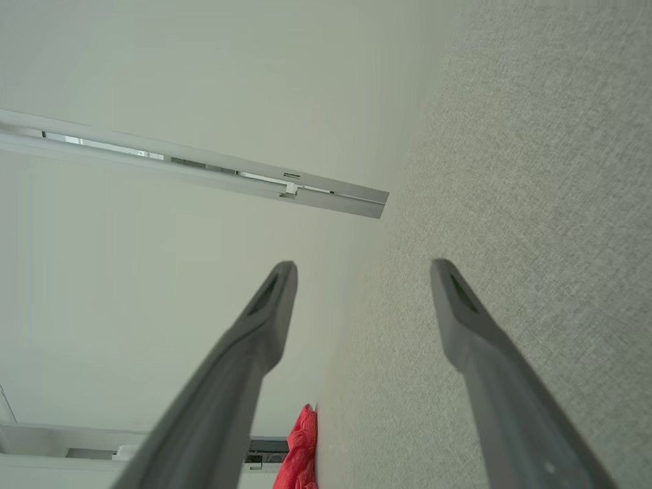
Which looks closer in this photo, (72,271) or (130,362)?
(72,271)

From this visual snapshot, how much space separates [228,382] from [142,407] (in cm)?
133.1

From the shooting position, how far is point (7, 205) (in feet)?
2.519

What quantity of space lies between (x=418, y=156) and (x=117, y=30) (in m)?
0.603

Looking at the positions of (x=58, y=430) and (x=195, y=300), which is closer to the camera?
(x=195, y=300)

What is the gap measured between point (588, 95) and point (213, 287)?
889 millimetres

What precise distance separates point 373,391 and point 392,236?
169mm

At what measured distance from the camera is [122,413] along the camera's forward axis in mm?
1159

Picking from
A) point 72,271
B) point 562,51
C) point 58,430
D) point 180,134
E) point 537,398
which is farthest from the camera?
point 58,430

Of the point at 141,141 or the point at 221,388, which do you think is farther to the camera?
the point at 141,141

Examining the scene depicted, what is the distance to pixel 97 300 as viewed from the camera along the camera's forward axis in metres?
0.911

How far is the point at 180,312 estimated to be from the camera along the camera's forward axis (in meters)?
0.948

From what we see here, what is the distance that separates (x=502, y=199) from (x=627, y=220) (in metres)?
0.077

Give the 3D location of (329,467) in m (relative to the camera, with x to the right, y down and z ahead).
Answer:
(0.006, 0.320, 0.478)

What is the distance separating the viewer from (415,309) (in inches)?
11.22

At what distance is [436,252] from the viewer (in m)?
0.265

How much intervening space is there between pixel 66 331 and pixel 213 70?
32.58 inches

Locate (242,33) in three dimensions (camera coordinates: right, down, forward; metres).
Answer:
(-0.149, -0.380, 0.608)

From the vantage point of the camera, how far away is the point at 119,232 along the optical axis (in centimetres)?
81.3

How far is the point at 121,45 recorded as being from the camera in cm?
61.4

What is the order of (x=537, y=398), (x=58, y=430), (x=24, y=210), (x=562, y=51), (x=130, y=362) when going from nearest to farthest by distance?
(x=537, y=398) < (x=562, y=51) < (x=24, y=210) < (x=130, y=362) < (x=58, y=430)

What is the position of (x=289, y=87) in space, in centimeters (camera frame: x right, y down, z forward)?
(-7.0, -30.7, 65.8)

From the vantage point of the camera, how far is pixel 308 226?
32.53 inches
